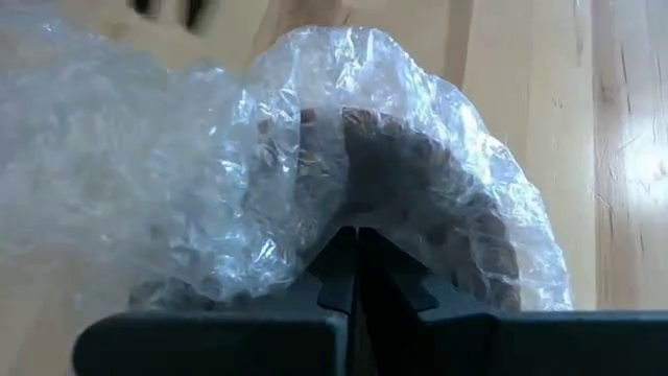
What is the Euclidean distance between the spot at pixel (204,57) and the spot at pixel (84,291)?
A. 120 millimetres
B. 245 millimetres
A
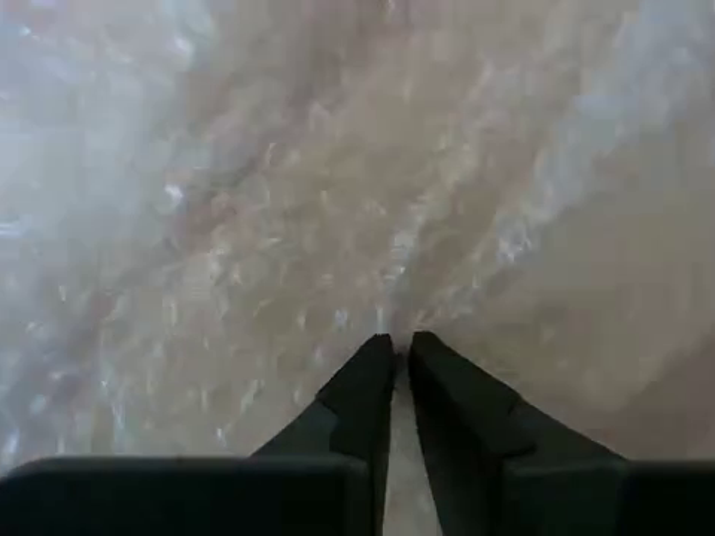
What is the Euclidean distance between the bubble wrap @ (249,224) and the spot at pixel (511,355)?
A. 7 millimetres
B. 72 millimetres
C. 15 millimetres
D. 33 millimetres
B
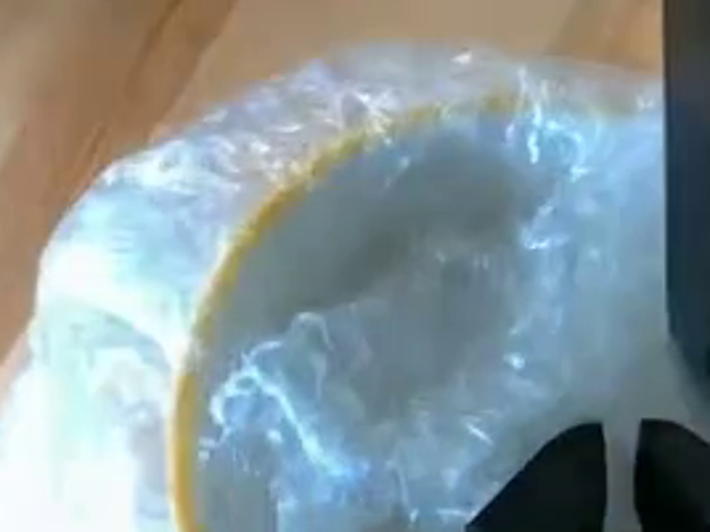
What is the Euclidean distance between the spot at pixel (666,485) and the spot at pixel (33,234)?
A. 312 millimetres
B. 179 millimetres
B
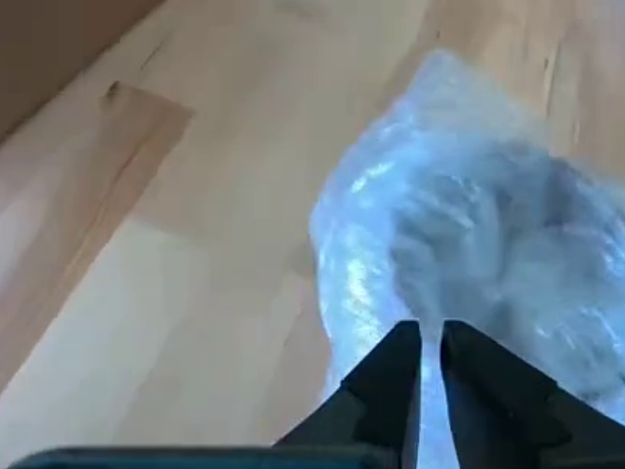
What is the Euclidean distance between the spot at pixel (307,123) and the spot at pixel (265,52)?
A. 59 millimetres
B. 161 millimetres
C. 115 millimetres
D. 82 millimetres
A
